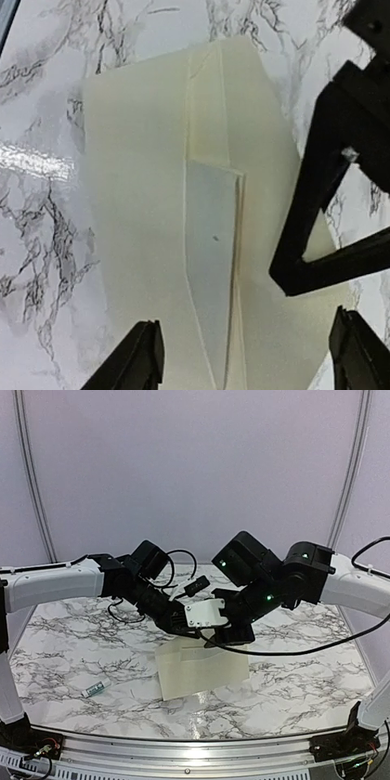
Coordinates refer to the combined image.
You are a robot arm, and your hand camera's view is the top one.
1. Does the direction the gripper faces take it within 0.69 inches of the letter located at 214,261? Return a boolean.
false
